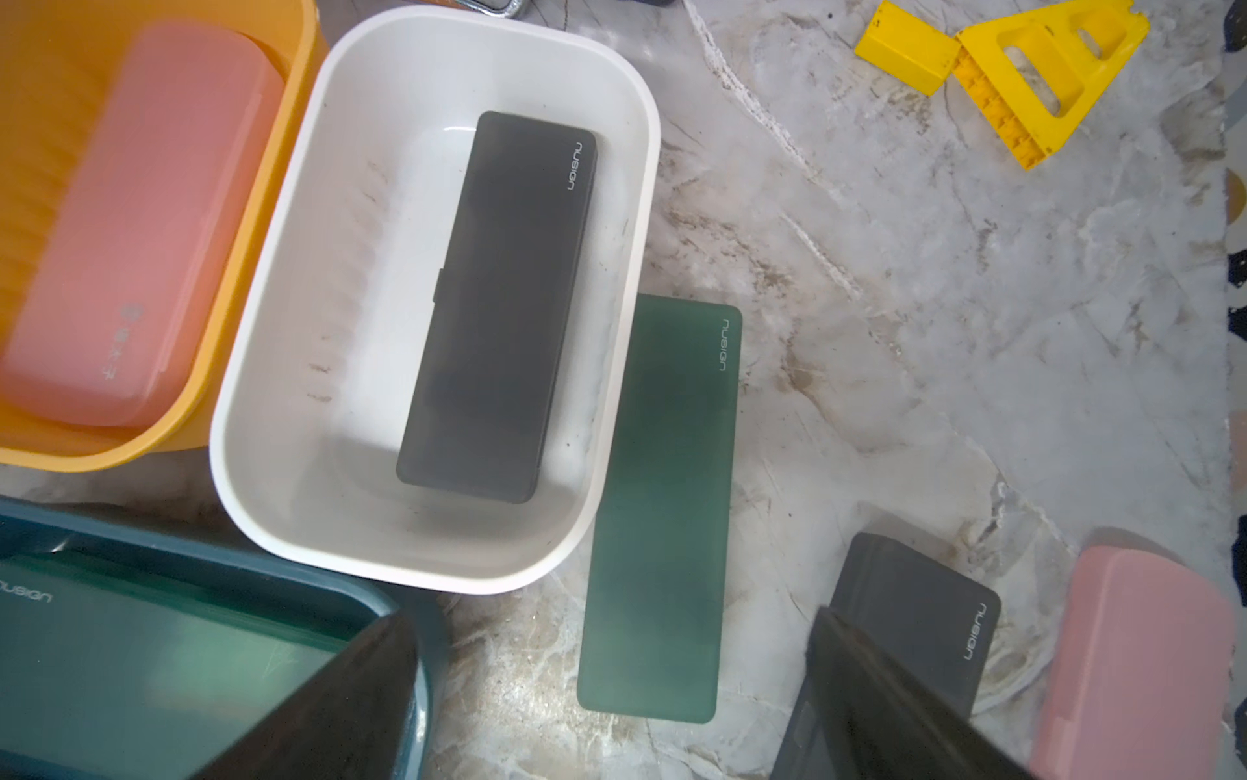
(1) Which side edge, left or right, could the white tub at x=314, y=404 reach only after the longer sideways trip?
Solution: Right.
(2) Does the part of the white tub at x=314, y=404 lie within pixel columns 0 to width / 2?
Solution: Yes.
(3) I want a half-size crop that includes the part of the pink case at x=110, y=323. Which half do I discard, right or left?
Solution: Right.
